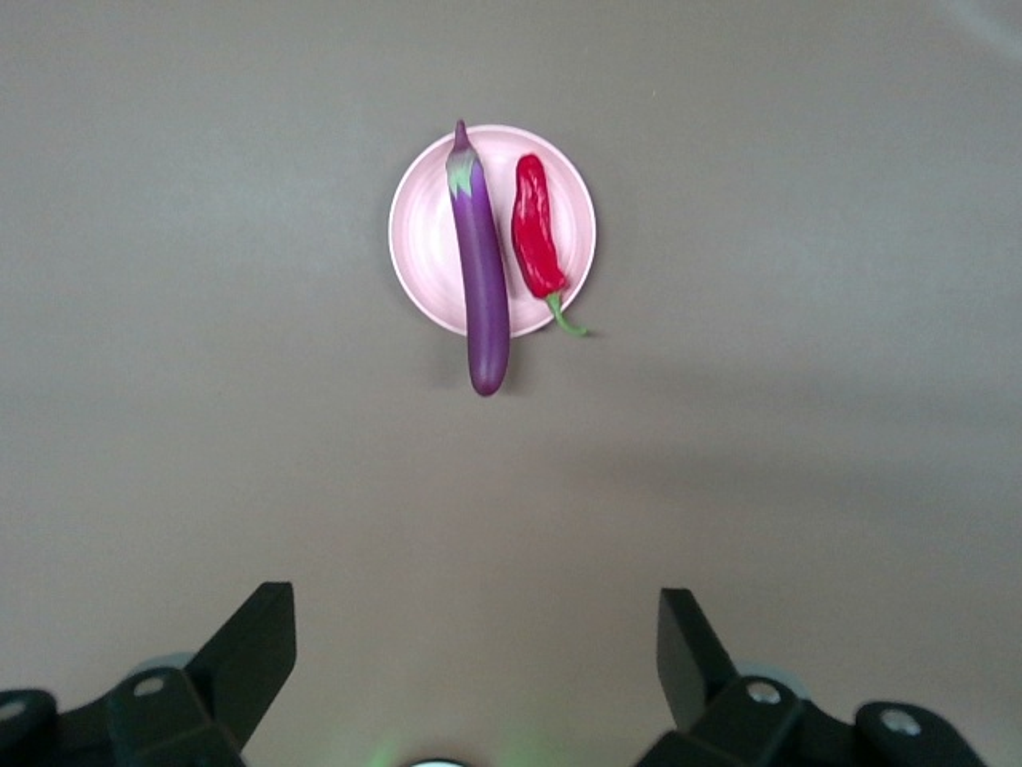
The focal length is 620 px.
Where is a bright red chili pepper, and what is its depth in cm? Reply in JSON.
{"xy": [537, 232], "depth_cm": 57.9}
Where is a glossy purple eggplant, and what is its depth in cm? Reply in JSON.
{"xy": [478, 264], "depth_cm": 56.7}
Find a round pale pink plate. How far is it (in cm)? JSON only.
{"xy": [423, 238], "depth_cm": 61.3}
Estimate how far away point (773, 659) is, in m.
0.689
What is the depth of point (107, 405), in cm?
64.8
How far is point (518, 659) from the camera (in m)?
0.694
